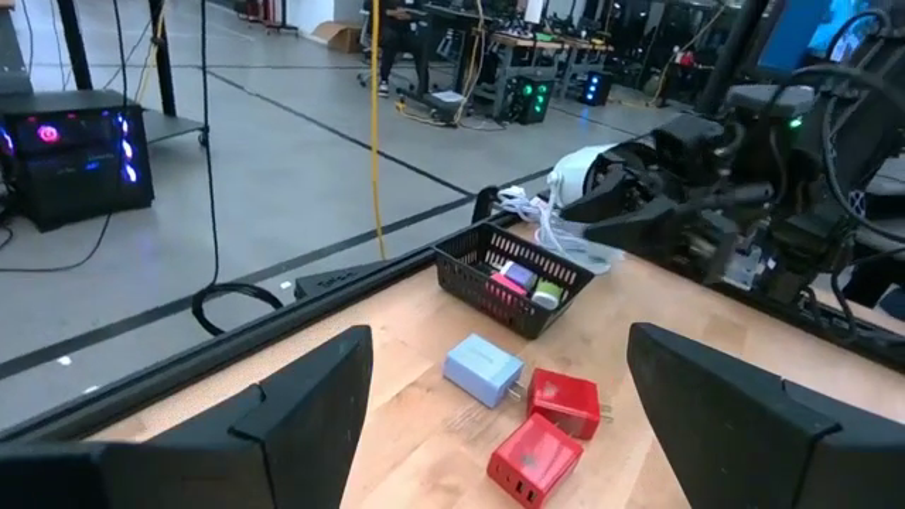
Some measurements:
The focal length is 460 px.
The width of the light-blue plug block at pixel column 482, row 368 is 5.7 centimeters.
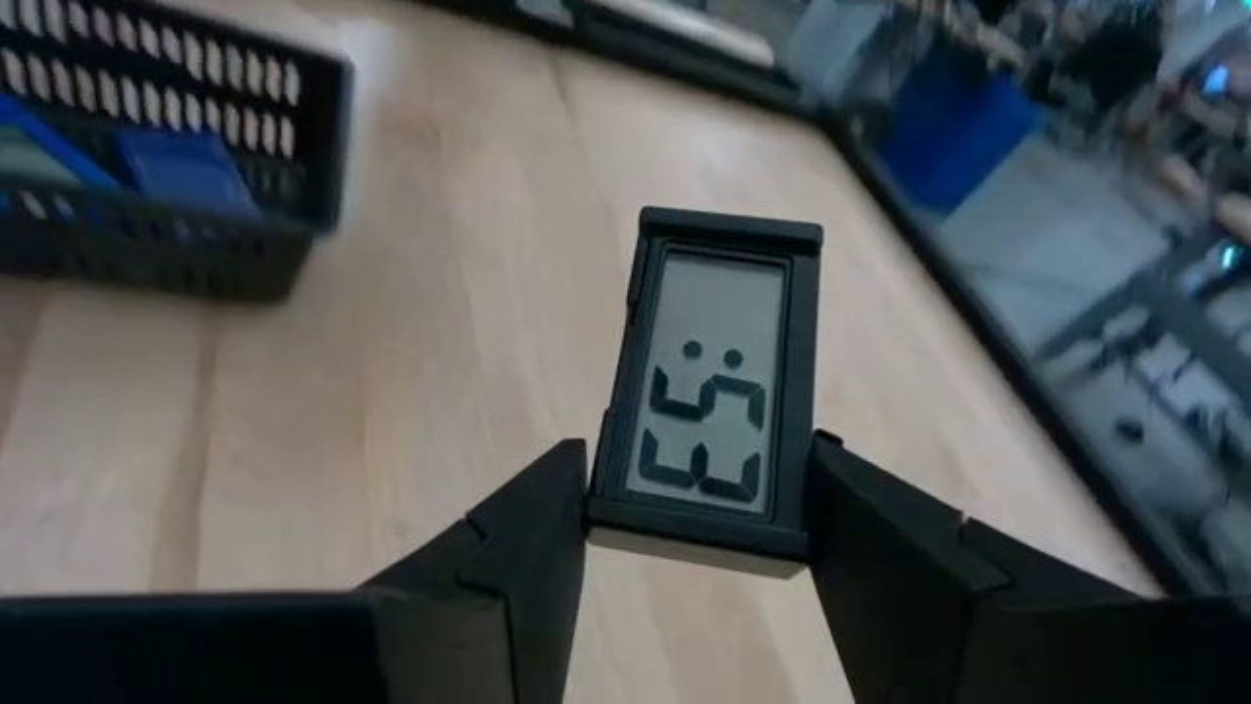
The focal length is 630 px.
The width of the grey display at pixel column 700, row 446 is 2.0 centimeters.
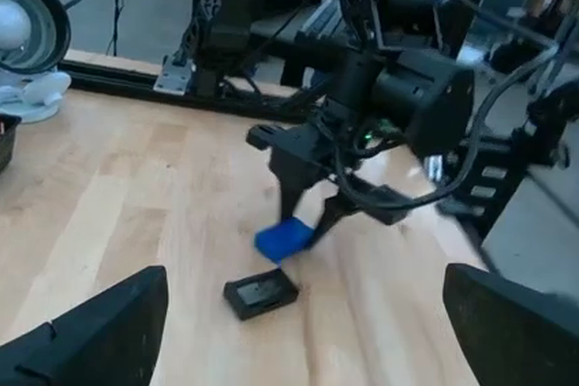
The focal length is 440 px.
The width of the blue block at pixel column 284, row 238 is 3.6 centimeters.
